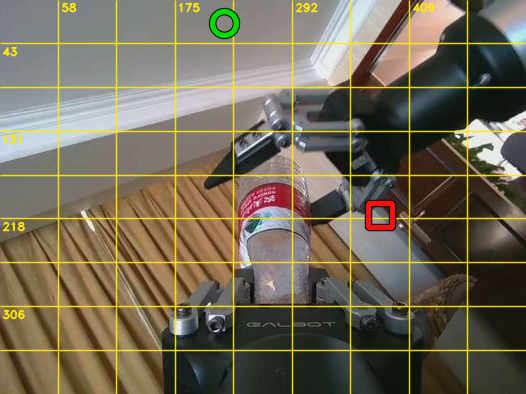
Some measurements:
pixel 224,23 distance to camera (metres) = 1.93
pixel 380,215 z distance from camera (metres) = 2.10
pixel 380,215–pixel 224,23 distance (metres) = 1.54
